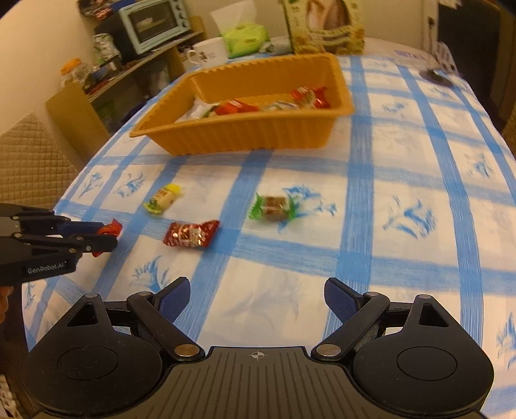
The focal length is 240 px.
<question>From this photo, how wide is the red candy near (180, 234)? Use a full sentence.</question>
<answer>The physical width of the red candy near (180, 234) comes out to 0.9 inches.</answer>
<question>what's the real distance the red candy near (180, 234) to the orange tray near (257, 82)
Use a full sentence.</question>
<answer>The segment joining the red candy near (180, 234) and the orange tray near (257, 82) has a length of 12.0 inches.</answer>
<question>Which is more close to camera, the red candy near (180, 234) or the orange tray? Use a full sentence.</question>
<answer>Of the red candy near (180, 234) and the orange tray, nearest the camera position is the red candy.</answer>
